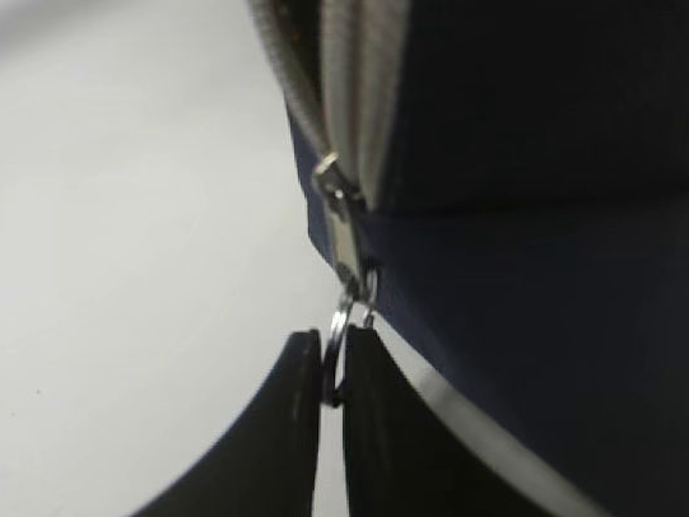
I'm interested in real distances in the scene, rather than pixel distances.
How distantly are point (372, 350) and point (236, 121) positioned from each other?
182mm

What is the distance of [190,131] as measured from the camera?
0.267 metres

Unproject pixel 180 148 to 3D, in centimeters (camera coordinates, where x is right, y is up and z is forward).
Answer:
(-6.9, 4.6, 26.1)

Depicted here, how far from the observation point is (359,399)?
0.304ft

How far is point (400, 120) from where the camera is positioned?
0.066 meters

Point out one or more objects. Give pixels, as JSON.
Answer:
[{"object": "zipper ring", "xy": [339, 332]}]

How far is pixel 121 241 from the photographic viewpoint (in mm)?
231

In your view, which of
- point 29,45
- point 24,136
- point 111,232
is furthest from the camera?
point 29,45

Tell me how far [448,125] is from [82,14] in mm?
360

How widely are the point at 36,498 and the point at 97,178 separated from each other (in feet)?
0.433

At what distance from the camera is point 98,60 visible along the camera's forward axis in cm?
32.2

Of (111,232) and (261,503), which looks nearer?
(261,503)

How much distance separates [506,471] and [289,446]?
8.5 centimetres

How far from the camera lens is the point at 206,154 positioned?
0.255 metres

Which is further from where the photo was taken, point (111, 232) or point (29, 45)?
point (29, 45)

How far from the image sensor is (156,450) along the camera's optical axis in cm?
17.4

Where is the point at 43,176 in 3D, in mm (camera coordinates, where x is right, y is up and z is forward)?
(-128, 35, 266)

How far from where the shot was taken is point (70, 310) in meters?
0.213
